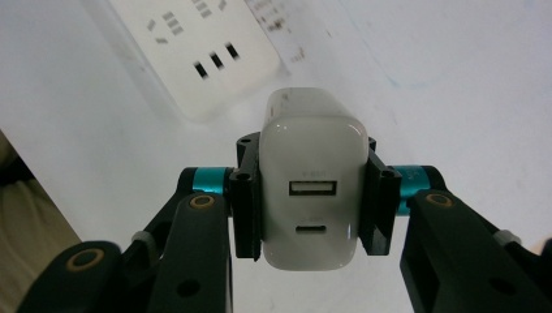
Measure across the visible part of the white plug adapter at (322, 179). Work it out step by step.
True span ≈ 3.1 cm
Opposite edges: (262, 179), (362, 179)
Apparent span = 362 - 262 = 100 px
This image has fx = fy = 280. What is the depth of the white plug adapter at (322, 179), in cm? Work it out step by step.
Depth = focal length · true span / apparent span = 280 · 3.1 / 100 = 8.7 cm
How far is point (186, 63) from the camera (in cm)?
21.4
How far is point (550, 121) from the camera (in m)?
0.279
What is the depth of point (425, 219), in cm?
6.8
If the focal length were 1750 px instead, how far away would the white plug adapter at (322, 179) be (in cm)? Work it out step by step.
Depth = focal length · true span / apparent span = 1750 · 3.1 / 100 = 54.2 cm
